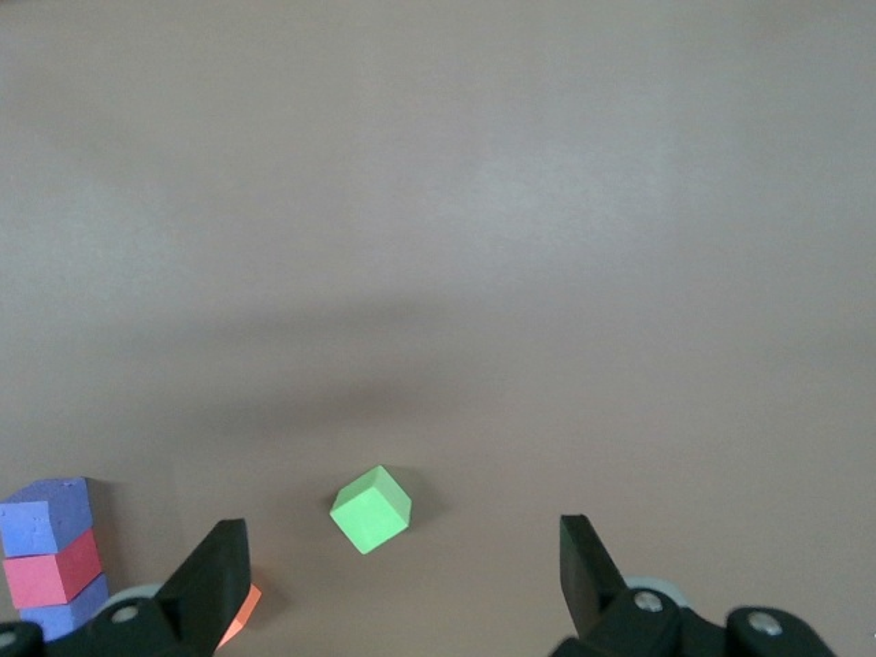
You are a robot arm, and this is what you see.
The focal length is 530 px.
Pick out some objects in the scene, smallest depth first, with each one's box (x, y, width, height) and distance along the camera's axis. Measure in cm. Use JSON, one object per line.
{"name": "blue cube", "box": [0, 478, 93, 79], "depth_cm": 55.8}
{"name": "green cube", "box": [330, 465, 82, 89], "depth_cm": 55.8}

